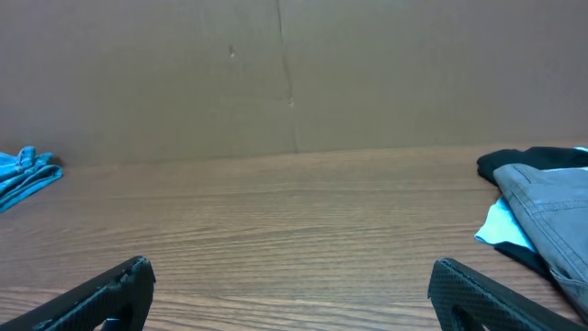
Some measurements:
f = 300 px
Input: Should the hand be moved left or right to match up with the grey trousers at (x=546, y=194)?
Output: Right
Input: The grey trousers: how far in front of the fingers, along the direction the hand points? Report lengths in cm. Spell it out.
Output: Twenty-two centimetres
